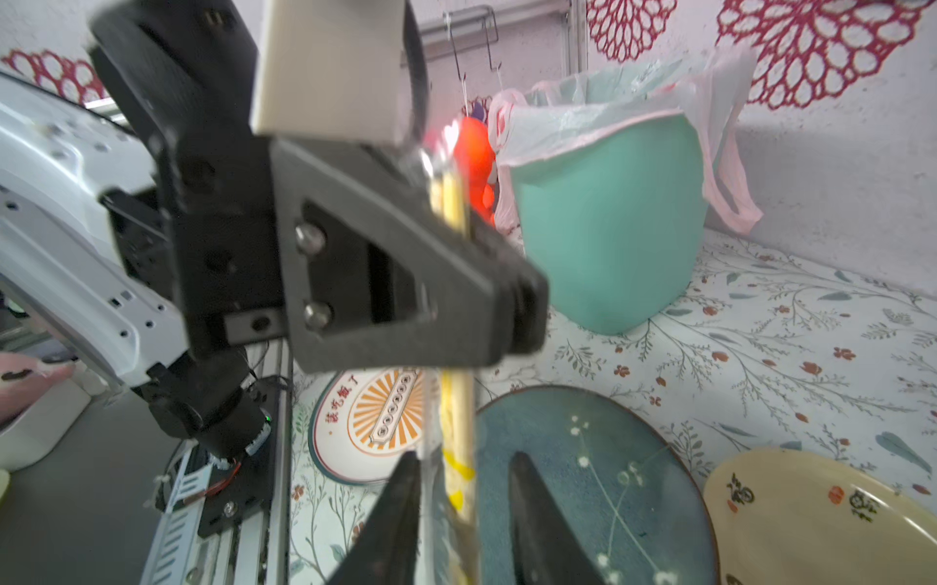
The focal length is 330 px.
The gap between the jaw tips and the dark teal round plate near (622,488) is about 25 centimeters.
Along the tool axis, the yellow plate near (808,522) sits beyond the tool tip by 8 centimeters.
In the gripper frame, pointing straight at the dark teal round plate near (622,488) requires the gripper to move down.
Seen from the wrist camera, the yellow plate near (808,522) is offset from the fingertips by 25 centimeters to the right.
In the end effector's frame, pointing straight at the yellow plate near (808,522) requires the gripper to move down.
